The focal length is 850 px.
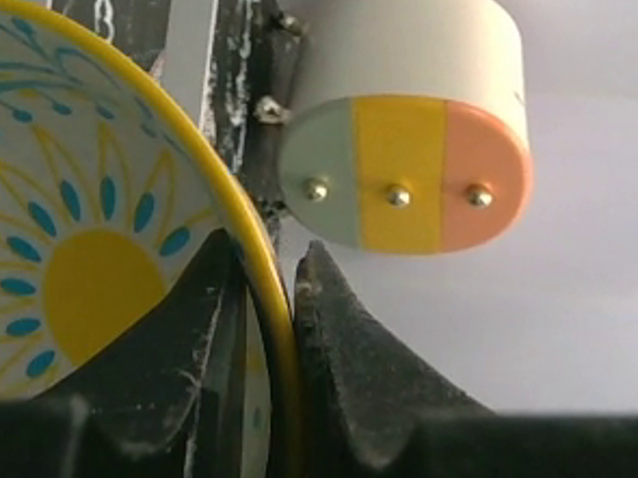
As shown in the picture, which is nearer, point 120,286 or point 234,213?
point 234,213

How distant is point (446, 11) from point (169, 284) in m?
0.665

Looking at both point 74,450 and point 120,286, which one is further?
point 120,286

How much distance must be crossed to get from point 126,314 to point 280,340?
6.7 cm

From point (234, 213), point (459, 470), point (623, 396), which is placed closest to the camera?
point (459, 470)

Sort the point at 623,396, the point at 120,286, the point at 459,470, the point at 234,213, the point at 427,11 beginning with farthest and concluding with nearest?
the point at 623,396 > the point at 427,11 > the point at 120,286 > the point at 234,213 > the point at 459,470

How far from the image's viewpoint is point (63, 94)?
0.154 metres

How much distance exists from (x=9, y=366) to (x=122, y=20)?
31.9 cm

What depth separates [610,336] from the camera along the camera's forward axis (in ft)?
3.153

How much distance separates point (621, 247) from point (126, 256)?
894 millimetres

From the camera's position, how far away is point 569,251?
98.1 cm

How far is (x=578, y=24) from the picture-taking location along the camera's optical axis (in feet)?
2.745

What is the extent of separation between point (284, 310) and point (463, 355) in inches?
34.88

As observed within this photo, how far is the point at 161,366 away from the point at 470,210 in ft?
2.448

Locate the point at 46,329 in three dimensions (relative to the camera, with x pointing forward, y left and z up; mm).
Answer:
(174, 56, -18)

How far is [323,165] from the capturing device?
0.789 m

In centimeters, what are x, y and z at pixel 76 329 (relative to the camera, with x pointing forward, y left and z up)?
(17.2, 4.9, -1.8)

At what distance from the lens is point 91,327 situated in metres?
0.171

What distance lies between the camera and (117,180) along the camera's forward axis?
162 mm

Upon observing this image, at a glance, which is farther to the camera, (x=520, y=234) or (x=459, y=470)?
(x=520, y=234)

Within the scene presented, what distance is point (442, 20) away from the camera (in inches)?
30.21

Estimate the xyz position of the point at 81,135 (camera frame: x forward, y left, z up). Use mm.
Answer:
(160, 46, 20)

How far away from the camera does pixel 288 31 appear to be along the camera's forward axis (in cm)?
84.8
